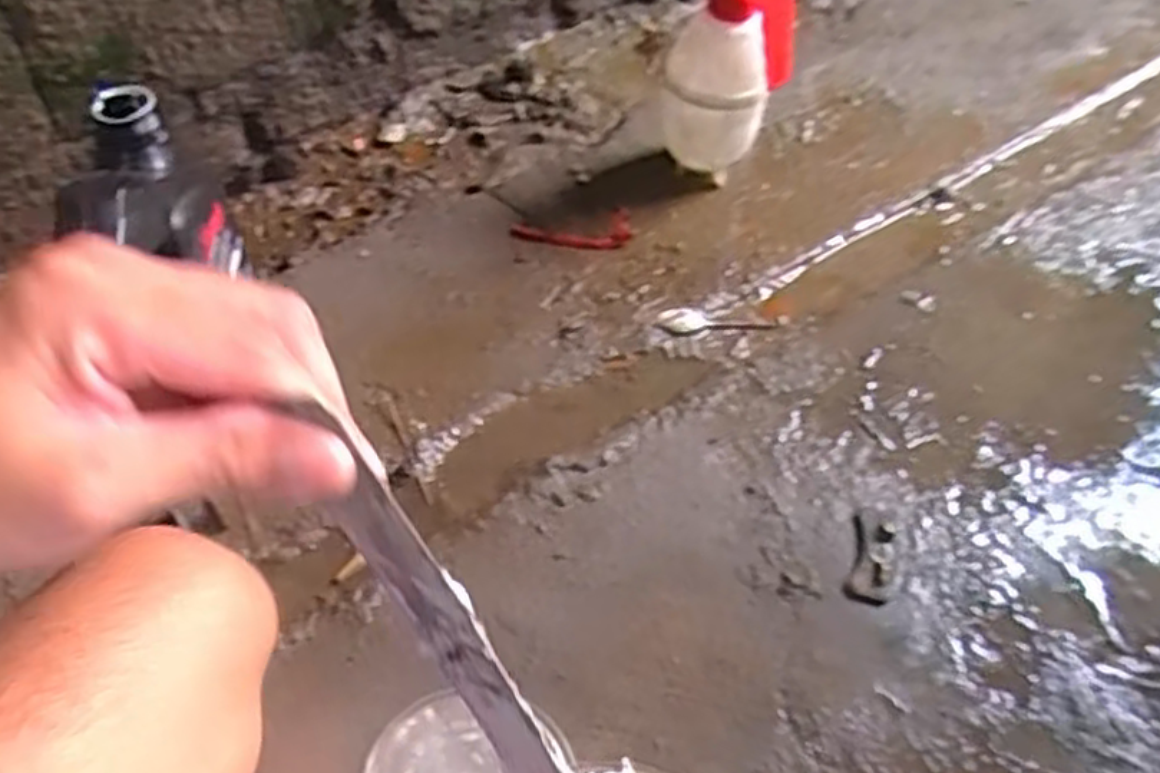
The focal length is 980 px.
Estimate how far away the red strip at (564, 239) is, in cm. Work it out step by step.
Edges: (512, 237), (629, 221)
Real size ≈ 13.0 cm
Size in pixels = √((629 − 512)² + (237 − 221)²) = 118 px
Distance = focal length × real size / size in pixels = 980 × 13.0 / 118 = 108.0 cm
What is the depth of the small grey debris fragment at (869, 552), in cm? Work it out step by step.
Edges: (880, 513), (867, 604)
Real size ≈ 7.8 cm
Size in pixels = √((880 − 867)² + (604 − 513)²) = 92 px
Distance = focal length × real size / size in pixels = 980 × 7.8 / 92 = 83.1 cm
